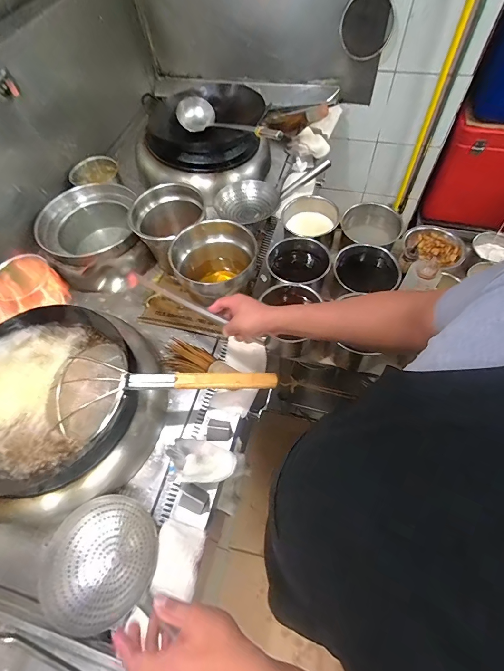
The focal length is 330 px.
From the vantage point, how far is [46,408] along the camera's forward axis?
76.6 cm

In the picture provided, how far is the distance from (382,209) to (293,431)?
39.49 inches

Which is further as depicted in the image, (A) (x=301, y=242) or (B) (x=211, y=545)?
(B) (x=211, y=545)

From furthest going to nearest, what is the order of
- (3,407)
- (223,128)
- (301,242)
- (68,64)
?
(68,64)
(223,128)
(301,242)
(3,407)

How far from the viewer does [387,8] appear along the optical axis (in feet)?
3.768

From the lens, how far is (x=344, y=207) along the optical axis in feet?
6.274

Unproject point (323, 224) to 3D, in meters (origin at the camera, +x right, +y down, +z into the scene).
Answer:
(0.230, -0.361, 1.070)

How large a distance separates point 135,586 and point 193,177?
1.259 m

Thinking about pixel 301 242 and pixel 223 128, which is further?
pixel 223 128

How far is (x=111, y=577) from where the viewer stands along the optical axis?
72.7 cm

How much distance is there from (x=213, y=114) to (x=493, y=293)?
53.55 inches

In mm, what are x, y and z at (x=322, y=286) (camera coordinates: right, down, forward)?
(215, -150, 1016)

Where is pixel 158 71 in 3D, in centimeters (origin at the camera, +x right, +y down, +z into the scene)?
(-43.1, -122.0, 152.8)

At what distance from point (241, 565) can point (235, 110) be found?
70.39 inches

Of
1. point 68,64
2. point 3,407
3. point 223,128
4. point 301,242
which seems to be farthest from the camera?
point 68,64

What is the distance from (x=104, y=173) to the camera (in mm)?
1288

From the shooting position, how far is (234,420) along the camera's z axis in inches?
32.52

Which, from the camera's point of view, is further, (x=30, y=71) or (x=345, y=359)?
(x=30, y=71)

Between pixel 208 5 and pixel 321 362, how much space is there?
1.453 meters

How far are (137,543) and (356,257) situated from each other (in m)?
0.902

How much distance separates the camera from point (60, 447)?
71.9 cm

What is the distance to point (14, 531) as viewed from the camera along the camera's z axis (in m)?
0.776

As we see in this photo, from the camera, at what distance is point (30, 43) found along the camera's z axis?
125.6 cm
